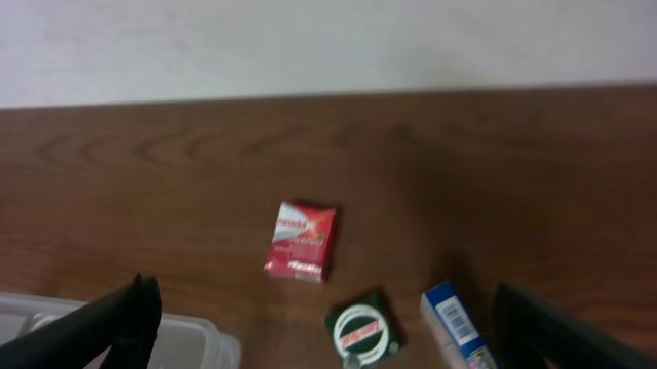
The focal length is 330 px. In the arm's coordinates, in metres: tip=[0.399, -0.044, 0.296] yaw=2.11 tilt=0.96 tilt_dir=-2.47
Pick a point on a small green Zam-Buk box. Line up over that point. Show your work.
Small green Zam-Buk box: pixel (365, 339)
Where the gripper would land: (374, 354)
Gap right in the picture ≈ -0.008 m
Gap up in the picture ≈ 0.014 m
Picture right, in the arm's axes = (cos(yaw), sin(yaw)) = (cos(2.11), sin(2.11)) = (-0.513, 0.858)
Picture up, in the arm's axes = (-sin(yaw), cos(yaw)) = (-0.858, -0.513)
Move = gap right * picture right + gap up * picture up = -0.008 * (-0.513, 0.858) + 0.014 * (-0.858, -0.513) = (-0.008, -0.014) m
Goal = tip + move = (0.399, -0.044) + (-0.008, -0.014) = (0.391, -0.058) m
Length of the move = sqrt((-0.008)^2 + (-0.014)^2) = 0.016 m
Lined up to begin with (within 0.02 m)? 0.016 < 0.02, so yes
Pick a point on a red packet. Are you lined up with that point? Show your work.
Red packet: pixel (298, 260)
Where the gripper would land: (374, 354)
Gap right in the picture ≈ -0.081 m
Gap up in the picture ≈ 0.096 m
Picture right, in the arm's axes = (cos(yaw), sin(yaw)) = (cos(2.11), sin(2.11)) = (-0.513, 0.858)
Picture up, in the arm's axes = (-sin(yaw), cos(yaw)) = (-0.858, -0.513)
Move = gap right * picture right + gap up * picture up = -0.081 * (-0.513, 0.858) + 0.096 * (-0.858, -0.513) = (-0.041, -0.119) m
Goal = tip + move = (0.399, -0.044) + (-0.041, -0.119) = (0.358, -0.163) m
Length of the move = sqrt((-0.041)^2 + (-0.119)^2) = 0.126 m
Lined up (within 0.02 m)? 0.126 >= 0.02, so no
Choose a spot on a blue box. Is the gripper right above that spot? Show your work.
Blue box: pixel (464, 347)
Where the gripper would land: (374, 354)
Gap right in the picture ≈ 0.074 m
Gap up in the picture ≈ 0.001 m
Picture right, in the arm's axes = (cos(yaw), sin(yaw)) = (cos(2.11), sin(2.11)) = (-0.513, 0.858)
Picture up, in the arm's axes = (-sin(yaw), cos(yaw)) = (-0.858, -0.513)
Move = gap right * picture right + gap up * picture up = 0.074 * (-0.513, 0.858) + 0.001 * (-0.858, -0.513) = (-0.039, 0.063) m
Goal = tip + move = (0.399, -0.044) + (-0.039, 0.063) = (0.360, 0.019) m
Length of the move = sqrt((-0.039)^2 + 0.063^2) = 0.074 m
Lined up (within 0.02 m)? 0.074 >= 0.02, so no
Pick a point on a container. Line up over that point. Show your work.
Container: pixel (192, 347)
Where the gripper would land: (374, 354)
Gap right in the picture ≈ -0.212 m
Gap up in the picture ≈ 0.006 m
Picture right, in the arm's axes = (cos(yaw), sin(yaw)) = (cos(2.11), sin(2.11)) = (-0.513, 0.858)
Picture up, in the arm's axes = (-sin(yaw), cos(yaw)) = (-0.858, -0.513)
Move = gap right * picture right + gap up * picture up = -0.212 * (-0.513, 0.858) + 0.006 * (-0.858, -0.513) = (0.104, -0.185) m
Goal = tip + move = (0.399, -0.044) + (0.104, -0.185) = (0.503, -0.229) m
Length of the move = sqrt(0.104^2 + (-0.185)^2) = 0.212 m
Lined up to begin with (within 0.02 m)? 0.212 >= 0.02, so no
